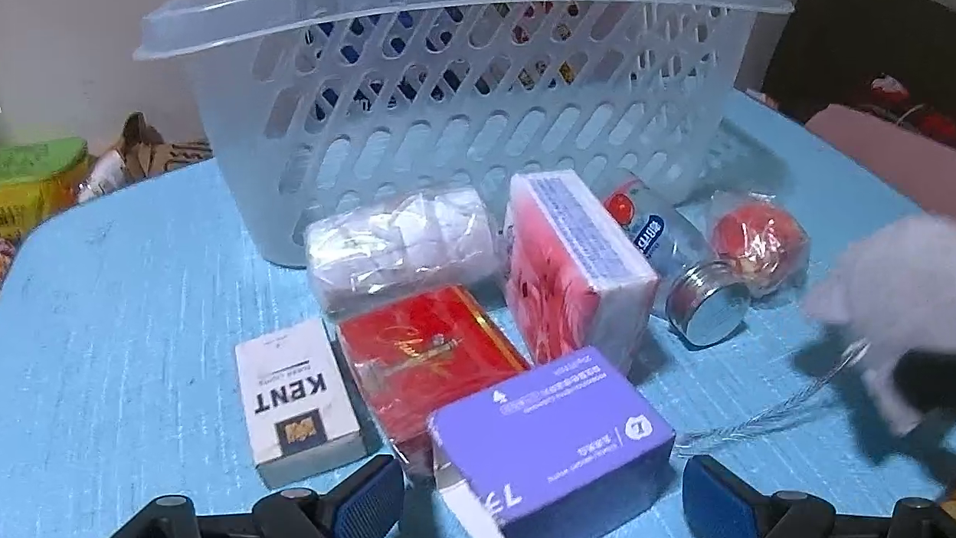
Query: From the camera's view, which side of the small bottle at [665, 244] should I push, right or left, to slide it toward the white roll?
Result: Right.
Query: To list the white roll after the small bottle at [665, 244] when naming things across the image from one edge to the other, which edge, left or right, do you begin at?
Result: Right.
